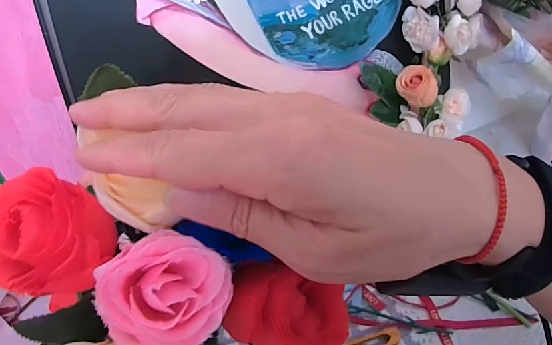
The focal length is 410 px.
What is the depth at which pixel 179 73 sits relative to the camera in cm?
42.4

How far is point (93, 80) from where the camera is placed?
6.56 inches

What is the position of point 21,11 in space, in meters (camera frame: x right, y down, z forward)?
(-0.264, -0.164, 0.345)

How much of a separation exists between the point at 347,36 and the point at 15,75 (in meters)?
0.377

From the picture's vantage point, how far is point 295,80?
1.463 feet

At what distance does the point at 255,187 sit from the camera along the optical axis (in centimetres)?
11.6

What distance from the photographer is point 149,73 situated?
419 mm

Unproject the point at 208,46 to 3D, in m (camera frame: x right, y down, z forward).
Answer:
(-0.070, -0.132, 0.413)

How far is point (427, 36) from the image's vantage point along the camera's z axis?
0.416 m

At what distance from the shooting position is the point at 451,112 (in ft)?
1.391

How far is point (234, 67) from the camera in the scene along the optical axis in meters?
0.427

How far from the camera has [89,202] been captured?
0.464ft

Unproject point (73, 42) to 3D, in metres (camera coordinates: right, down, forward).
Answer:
(-0.212, -0.135, 0.379)
